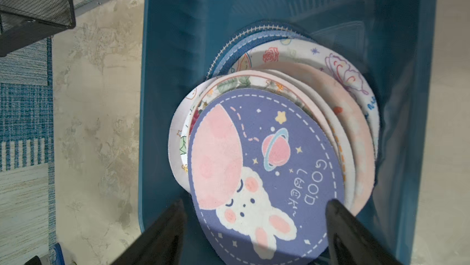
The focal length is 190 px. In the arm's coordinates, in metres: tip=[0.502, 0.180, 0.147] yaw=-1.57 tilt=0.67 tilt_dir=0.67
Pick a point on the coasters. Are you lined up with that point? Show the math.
Coasters: pixel (266, 167)
Spot straight below the gripper: (296, 171)
Error right in the picture: about -0.029 m
Error up in the picture: about 0.000 m
Picture right, in the arm's axes = (cos(yaw), sin(yaw)) = (cos(-1.57), sin(-1.57)) = (0.001, -1.000)
Picture up, in the arm's axes = (-sin(yaw), cos(yaw)) = (1.000, 0.001)
Move = error right * picture right + error up * picture up = -0.029 * (0.001, -1.000) + 0.000 * (1.000, 0.001) = (0.000, 0.029) m
New position = tip + move = (0.502, 0.180) + (0.000, 0.029) = (0.502, 0.209) m
Distance to move = sqrt(0.000^2 + 0.029^2) = 0.029 m
Lined up (within 0.02 m)? 0.029 >= 0.02, so no
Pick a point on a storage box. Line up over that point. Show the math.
Storage box: pixel (171, 28)
Spot straight below the gripper: (296, 171)
Error right in the picture: about -0.155 m
Error up in the picture: about 0.148 m
Picture right, in the arm's axes = (cos(yaw), sin(yaw)) = (cos(-1.57), sin(-1.57)) = (0.001, -1.000)
Picture up, in the arm's axes = (-sin(yaw), cos(yaw)) = (1.000, 0.001)
Move = error right * picture right + error up * picture up = -0.155 * (0.001, -1.000) + 0.148 * (1.000, 0.001) = (0.148, 0.155) m
New position = tip + move = (0.502, 0.180) + (0.148, 0.155) = (0.650, 0.335) m
Distance to move = sqrt(0.148^2 + 0.155^2) = 0.214 m
Lined up before moving (within 0.02 m)? 0.214 >= 0.02, so no
